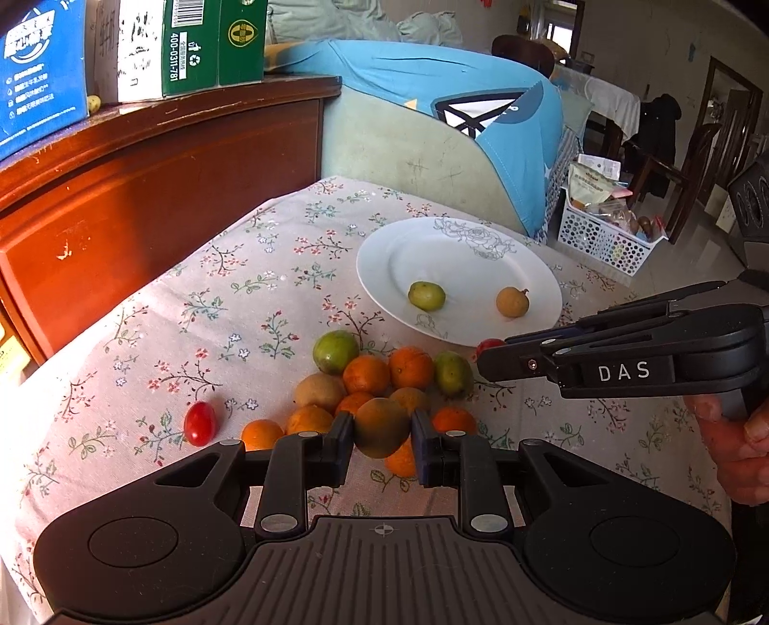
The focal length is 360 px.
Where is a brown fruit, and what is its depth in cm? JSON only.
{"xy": [383, 424], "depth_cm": 13.9}
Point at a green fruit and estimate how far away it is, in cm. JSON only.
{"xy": [335, 348], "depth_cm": 23.8}
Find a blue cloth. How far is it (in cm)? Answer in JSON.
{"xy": [450, 85], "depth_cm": 35.3}
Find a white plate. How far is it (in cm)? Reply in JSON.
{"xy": [471, 259], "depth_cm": 36.9}
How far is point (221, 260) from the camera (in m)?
0.33
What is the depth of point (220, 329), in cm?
26.9
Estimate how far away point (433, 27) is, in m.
0.82
